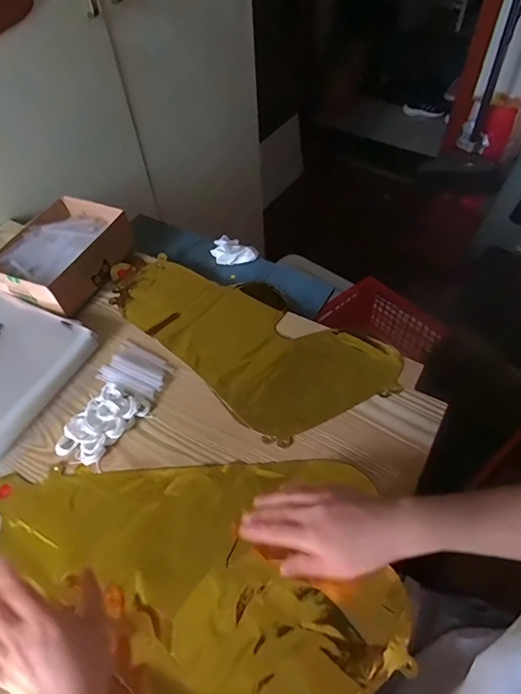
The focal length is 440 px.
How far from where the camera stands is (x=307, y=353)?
0.572 meters

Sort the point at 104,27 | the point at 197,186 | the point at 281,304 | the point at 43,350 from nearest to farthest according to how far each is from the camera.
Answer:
the point at 43,350 → the point at 281,304 → the point at 104,27 → the point at 197,186

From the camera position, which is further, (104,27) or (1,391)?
(104,27)

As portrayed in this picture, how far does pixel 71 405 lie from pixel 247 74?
1.255 m

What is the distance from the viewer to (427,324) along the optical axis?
102.3cm

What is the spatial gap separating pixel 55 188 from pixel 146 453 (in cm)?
65.3

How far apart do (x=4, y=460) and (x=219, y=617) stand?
1.011 feet

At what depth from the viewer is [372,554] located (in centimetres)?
37.7

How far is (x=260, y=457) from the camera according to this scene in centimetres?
50.9

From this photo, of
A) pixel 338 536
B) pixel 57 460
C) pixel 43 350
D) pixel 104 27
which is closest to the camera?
pixel 338 536

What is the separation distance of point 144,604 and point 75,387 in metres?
0.282

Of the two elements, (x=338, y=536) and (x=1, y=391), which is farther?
(x=1, y=391)

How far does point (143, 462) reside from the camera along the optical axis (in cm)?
51.1

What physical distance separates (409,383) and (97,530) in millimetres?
404

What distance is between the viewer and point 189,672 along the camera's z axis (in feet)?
1.255

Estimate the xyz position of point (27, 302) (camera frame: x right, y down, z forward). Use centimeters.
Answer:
(-33.7, -6.5, 63.3)

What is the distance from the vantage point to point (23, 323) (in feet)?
2.013

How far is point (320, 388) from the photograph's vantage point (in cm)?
54.5

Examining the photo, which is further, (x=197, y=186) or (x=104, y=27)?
(x=197, y=186)

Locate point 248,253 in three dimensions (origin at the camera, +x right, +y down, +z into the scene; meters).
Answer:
(-0.020, -0.154, 0.722)

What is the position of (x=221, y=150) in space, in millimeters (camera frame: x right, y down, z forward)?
(-141, -706, 1575)

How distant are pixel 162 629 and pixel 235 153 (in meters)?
1.532

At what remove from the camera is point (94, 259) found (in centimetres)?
67.4
